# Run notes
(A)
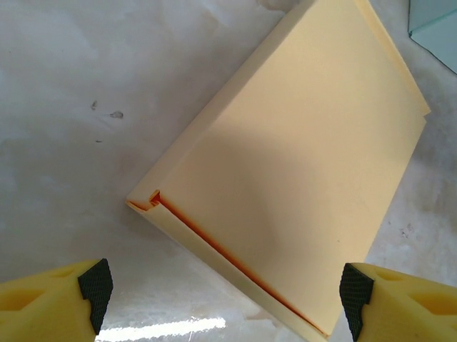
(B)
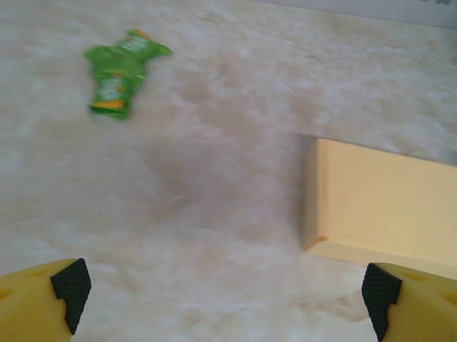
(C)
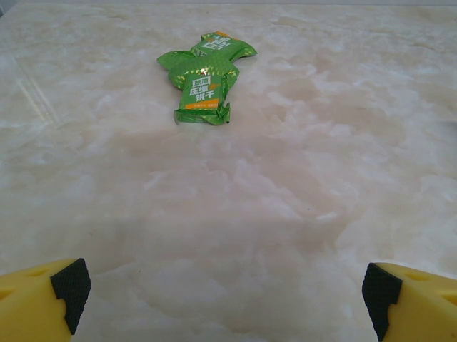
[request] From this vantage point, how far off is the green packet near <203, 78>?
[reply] 9.3 inches
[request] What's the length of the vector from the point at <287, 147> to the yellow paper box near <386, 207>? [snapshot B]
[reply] 4.5 inches
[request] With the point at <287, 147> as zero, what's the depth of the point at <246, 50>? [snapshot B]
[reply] 2.5 inches
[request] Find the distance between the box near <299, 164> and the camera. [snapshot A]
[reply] 4.7 inches
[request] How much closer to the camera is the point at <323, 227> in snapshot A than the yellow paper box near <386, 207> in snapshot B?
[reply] 4.7 inches
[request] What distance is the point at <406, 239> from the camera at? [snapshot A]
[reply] 9.1 inches
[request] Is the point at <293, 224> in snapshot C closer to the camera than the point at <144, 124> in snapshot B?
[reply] yes
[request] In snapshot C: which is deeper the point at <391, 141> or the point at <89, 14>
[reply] the point at <89, 14>
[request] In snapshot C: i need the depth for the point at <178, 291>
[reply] 5.9 inches
